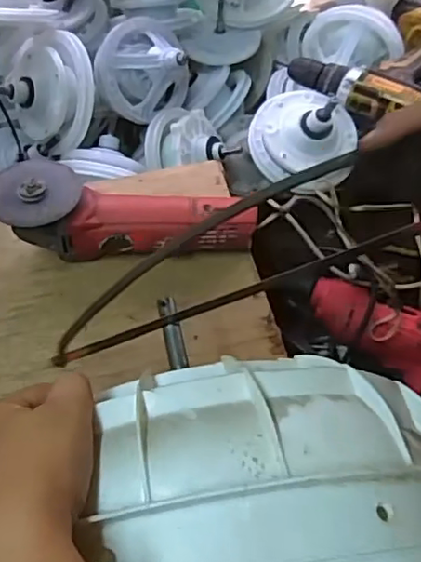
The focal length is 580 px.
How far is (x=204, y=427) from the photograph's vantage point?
0.258 meters

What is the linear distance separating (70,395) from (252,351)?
0.355 meters

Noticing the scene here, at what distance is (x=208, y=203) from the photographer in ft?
2.088

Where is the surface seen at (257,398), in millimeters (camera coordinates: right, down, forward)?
(19, 52, 270)

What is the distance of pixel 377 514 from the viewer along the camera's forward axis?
25.1 cm

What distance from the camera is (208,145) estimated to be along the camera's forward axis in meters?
0.818

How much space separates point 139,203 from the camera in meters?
0.633

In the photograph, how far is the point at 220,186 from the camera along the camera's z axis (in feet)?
2.323

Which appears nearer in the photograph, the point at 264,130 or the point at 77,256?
the point at 77,256

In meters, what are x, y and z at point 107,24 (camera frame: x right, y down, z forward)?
(-0.173, -0.425, 0.933)

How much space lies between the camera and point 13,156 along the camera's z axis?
79.2 cm

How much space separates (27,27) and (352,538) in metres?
0.737

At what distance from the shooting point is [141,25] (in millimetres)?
821

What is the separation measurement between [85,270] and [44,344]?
98 mm

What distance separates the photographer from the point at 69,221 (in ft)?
1.949

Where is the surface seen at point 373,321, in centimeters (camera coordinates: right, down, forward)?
(20.5, 5.0, 80.1)

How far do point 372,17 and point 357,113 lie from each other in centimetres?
15.6

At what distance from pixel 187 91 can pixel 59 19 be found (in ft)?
0.715

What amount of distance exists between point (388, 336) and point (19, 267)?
0.468 meters
